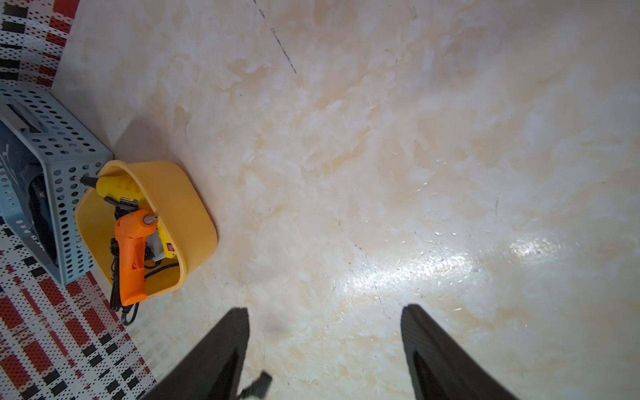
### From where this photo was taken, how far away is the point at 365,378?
28.7 cm.

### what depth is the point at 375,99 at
18.9 cm.

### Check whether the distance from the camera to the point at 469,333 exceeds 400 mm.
No.

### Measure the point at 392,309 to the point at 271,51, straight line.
27.4 cm.

